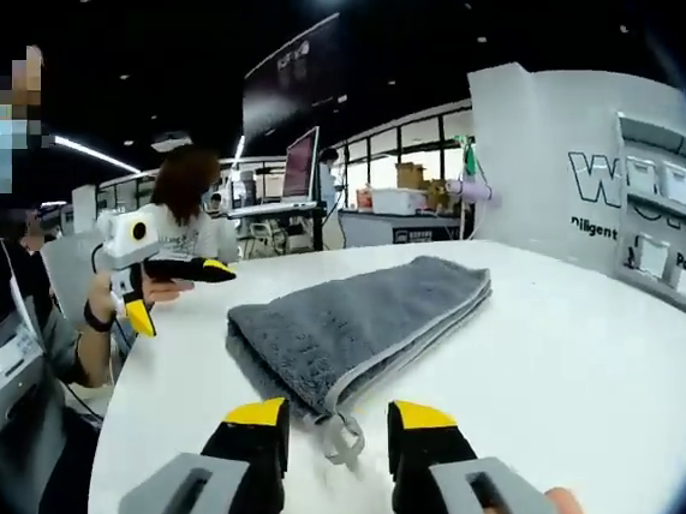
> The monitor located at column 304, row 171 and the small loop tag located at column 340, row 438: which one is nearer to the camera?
small loop tag
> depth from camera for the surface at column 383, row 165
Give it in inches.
189.5
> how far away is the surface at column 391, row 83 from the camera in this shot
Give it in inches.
113.1
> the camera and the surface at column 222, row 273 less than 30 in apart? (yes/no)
yes
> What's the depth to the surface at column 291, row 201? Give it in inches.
34.9
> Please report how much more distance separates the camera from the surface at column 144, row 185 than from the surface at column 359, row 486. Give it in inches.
179.6
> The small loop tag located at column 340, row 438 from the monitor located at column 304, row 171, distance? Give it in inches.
30.5
